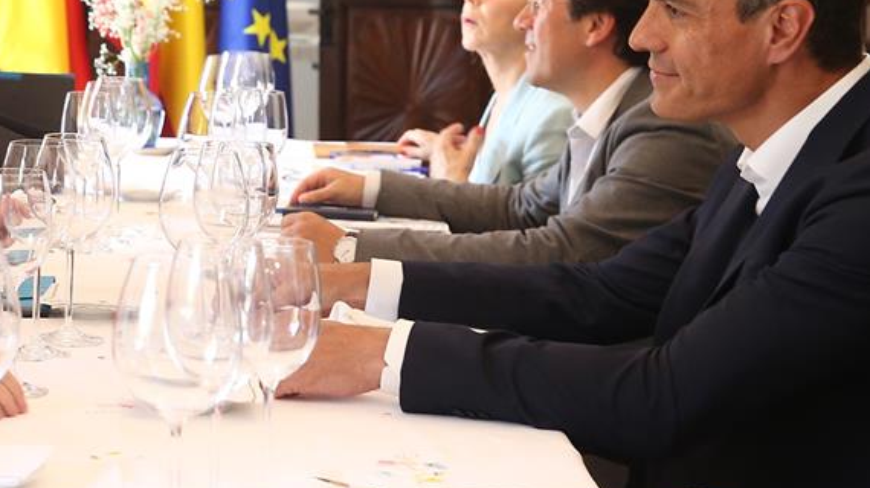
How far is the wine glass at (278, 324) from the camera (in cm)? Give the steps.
Endpoints: (265, 231), (265, 419)
Physical size ≈ 15.2 cm
Apparent size = 419 - 231 = 188 px
Focal length ≈ 1840 px
Distance = focal length · physical size / apparent size = 1840 · 15.2 / 188 = 148.8 cm
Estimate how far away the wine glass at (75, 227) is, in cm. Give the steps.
Endpoints: (75, 133), (89, 346)
Physical size ≈ 25.7 cm
Apparent size = √((89 - 75)² + (346 - 133)²) = 213 px
Distance = focal length · physical size / apparent size = 1840 · 25.7 / 213 = 222.0 cm
